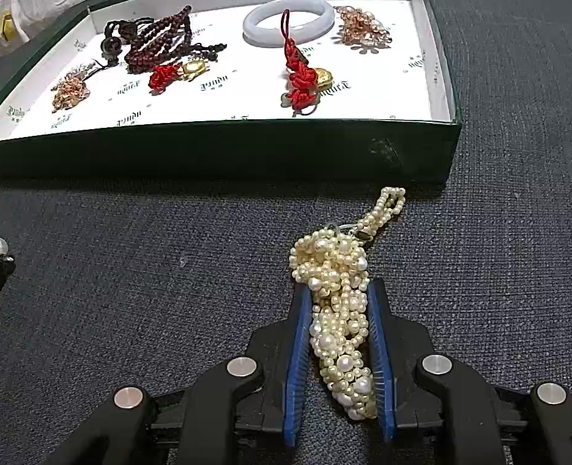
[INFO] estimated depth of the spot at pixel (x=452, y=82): 13.3 cm
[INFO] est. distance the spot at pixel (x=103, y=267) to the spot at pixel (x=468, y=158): 17.3 cm
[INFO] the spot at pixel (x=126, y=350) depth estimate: 13.1 cm
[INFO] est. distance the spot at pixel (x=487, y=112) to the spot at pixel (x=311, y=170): 10.3 cm
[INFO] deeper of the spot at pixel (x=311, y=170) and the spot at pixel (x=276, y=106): the spot at pixel (x=276, y=106)
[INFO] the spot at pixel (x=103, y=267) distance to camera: 15.5 cm
